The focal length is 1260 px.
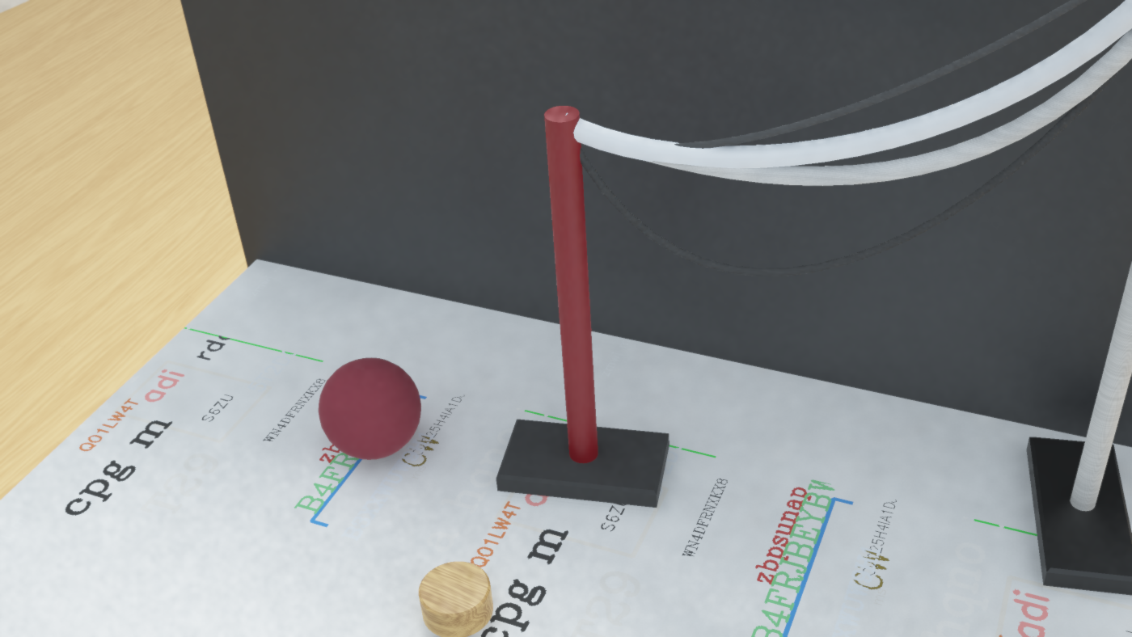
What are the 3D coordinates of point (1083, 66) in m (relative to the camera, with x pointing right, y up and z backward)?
(0.279, 0.136, -0.679)

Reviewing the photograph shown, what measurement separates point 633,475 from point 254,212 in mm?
406

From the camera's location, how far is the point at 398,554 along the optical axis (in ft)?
2.517

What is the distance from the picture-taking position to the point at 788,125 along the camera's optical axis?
639 millimetres

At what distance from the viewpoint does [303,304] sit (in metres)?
0.983

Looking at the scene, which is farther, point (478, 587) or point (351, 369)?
point (351, 369)

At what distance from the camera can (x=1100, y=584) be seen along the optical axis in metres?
0.709

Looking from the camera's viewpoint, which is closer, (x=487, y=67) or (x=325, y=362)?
(x=487, y=67)

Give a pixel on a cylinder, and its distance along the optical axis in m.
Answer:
[456, 599], 0.709 m

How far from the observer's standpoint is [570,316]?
731 mm

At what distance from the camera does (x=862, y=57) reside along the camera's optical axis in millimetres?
726

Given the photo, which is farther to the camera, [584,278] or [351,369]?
[351,369]

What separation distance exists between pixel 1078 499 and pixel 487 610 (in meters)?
0.352

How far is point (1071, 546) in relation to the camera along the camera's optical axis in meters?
0.723

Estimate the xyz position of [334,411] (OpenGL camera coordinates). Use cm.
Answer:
(-14.7, -5.9, -79.9)

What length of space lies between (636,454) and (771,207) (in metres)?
0.181

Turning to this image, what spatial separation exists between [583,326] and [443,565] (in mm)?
161

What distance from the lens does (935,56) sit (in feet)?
2.325
